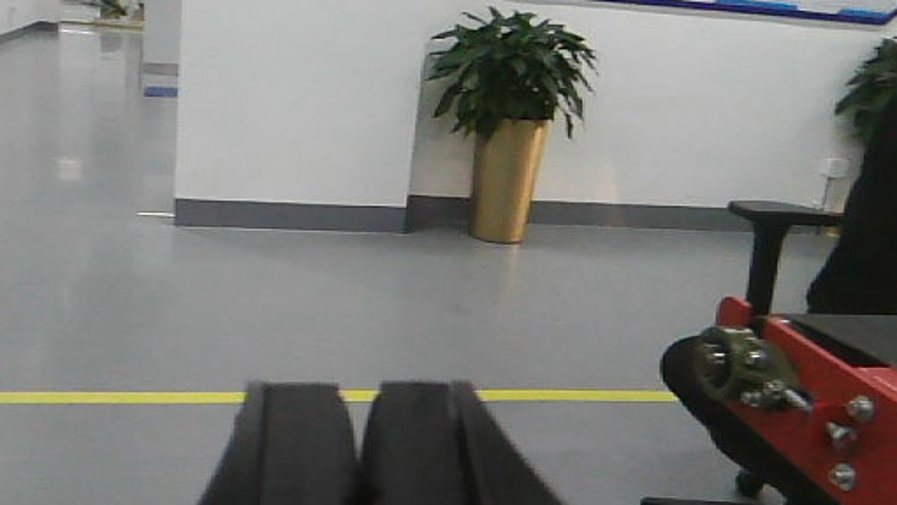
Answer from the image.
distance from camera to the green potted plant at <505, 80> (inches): 127
